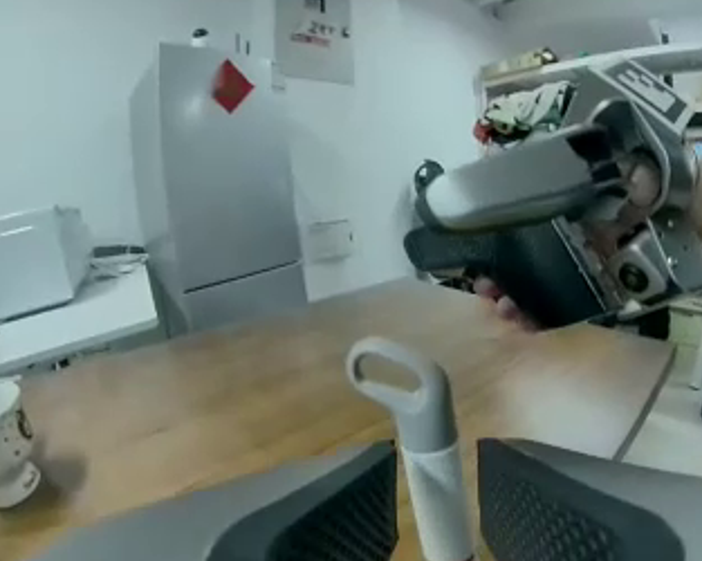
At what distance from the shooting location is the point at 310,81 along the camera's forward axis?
68.81 inches

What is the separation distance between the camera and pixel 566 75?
2190mm

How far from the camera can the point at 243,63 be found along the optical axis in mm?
1196

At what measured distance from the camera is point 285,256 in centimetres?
146.9

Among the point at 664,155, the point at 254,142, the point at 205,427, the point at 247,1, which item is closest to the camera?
the point at 664,155

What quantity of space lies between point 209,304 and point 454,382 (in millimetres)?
1093

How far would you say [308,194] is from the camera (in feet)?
6.127

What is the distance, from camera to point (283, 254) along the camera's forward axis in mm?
1459

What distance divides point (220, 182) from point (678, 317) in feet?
7.886

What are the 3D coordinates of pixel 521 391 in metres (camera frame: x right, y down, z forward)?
(0.178, 0.123, 0.324)

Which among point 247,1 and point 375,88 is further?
point 375,88

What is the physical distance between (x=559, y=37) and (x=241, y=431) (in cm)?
397.5

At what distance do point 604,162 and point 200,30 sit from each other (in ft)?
5.291

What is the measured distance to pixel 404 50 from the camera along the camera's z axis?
82.32 inches

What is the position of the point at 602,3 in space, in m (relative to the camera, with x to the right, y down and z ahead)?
(2.191, -2.648, 2.015)

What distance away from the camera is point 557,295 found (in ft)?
0.517

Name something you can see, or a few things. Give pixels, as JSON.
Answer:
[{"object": "thin white handle", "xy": [440, 544]}]

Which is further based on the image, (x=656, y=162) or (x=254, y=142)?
(x=254, y=142)
